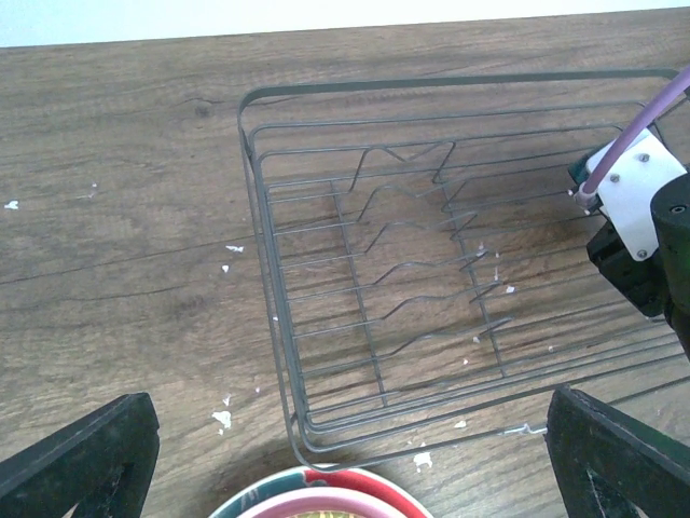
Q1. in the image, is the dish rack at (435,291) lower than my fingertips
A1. no

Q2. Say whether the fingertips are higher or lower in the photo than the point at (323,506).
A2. higher

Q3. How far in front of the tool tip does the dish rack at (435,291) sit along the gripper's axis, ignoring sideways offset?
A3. 11 in

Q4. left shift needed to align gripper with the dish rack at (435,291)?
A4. no

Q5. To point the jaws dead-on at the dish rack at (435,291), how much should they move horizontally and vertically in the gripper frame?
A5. 3 in to the right / 5 in down

